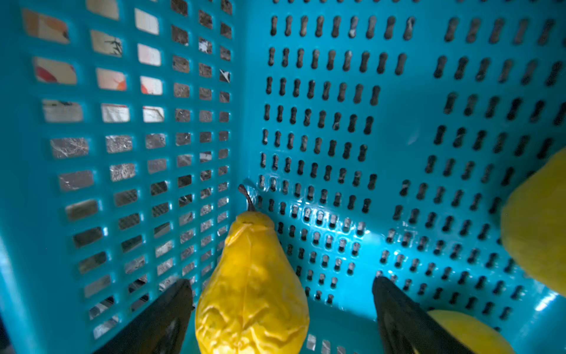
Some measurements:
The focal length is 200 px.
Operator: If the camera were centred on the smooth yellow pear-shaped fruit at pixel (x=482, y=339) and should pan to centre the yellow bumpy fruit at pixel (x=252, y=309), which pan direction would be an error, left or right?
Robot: Right
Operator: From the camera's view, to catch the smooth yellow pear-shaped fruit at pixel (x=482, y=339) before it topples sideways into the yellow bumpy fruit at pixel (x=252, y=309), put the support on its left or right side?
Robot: Left
